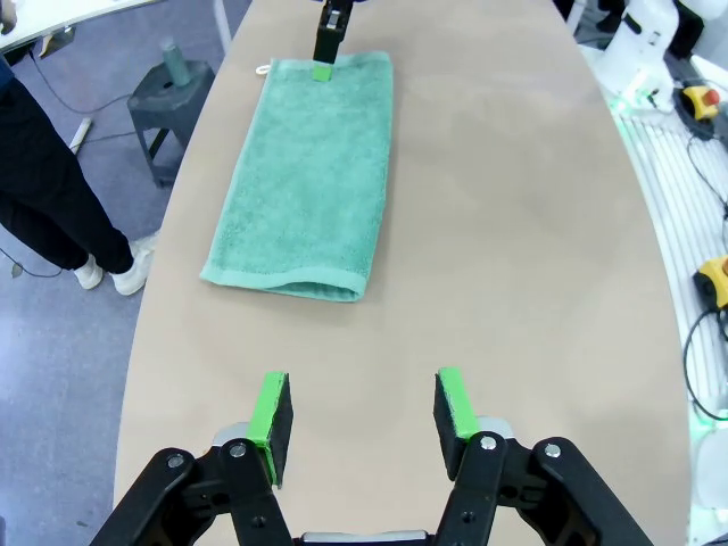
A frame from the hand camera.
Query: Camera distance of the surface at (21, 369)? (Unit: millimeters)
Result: 1207 mm
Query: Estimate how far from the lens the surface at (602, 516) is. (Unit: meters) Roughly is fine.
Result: 0.07 m
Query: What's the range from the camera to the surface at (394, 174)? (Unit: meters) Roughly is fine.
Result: 0.46 m
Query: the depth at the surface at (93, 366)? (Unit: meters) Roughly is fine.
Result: 1.23 m
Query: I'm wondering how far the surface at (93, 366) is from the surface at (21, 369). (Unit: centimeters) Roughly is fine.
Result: 40 cm
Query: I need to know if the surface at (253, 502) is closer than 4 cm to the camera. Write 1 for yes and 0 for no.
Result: 0
